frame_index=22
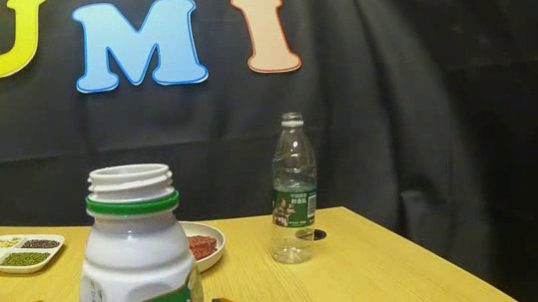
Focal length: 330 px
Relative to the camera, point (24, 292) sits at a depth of 0.249 m.
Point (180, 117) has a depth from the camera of 0.745 m.
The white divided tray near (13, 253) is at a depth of 0.335 m.
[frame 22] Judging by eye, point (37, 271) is 0.312 m from the camera.
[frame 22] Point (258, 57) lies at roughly 0.813 m from the camera.
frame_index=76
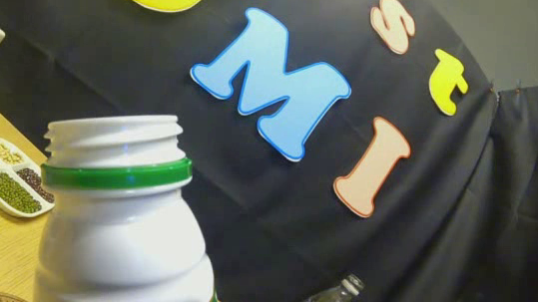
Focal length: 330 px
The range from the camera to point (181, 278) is 0.072 m.
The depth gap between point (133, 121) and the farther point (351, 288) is 0.267 m.
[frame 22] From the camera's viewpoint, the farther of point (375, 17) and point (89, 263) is point (375, 17).
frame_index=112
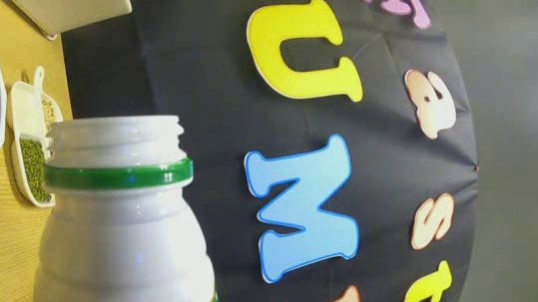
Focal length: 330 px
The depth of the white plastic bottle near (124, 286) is 0.062 m.
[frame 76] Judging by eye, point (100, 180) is 0.063 m from the camera.
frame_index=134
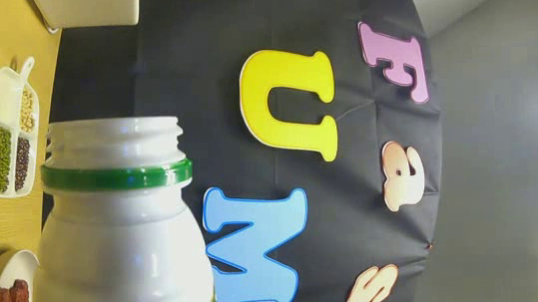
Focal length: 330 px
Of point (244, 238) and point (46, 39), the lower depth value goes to point (46, 39).
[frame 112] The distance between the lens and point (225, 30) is 0.720 m.
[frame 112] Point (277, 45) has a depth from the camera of 0.761 m.
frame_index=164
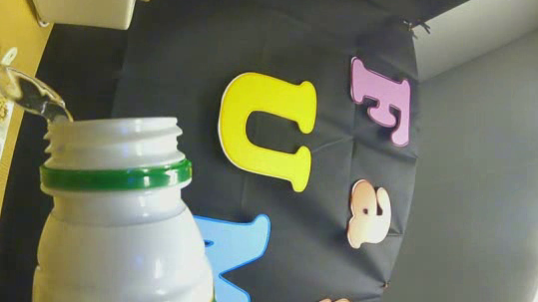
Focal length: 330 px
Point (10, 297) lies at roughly 0.450 m from the camera.
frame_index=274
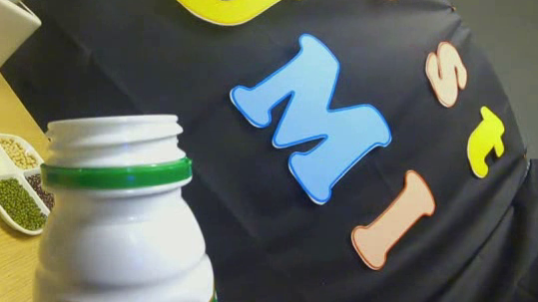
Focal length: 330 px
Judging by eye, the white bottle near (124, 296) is 0.061 m from the camera.
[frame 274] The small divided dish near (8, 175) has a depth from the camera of 0.261 m.
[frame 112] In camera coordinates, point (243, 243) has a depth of 0.686 m.
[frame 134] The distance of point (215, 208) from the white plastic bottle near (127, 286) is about 0.643 m.
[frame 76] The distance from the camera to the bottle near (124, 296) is 0.061 m.
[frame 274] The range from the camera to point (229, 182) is 0.658 m.
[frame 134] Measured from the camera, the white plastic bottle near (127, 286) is 0.063 m away.
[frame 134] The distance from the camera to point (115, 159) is 0.067 m.
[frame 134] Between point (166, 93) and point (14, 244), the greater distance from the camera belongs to point (166, 93).
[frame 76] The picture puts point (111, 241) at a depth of 0.064 m.
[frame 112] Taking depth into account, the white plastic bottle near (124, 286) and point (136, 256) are 0.009 m apart.
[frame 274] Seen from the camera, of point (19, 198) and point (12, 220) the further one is point (19, 198).
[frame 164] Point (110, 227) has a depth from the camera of 0.065 m.
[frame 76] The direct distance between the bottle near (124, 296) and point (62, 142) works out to 0.045 m.
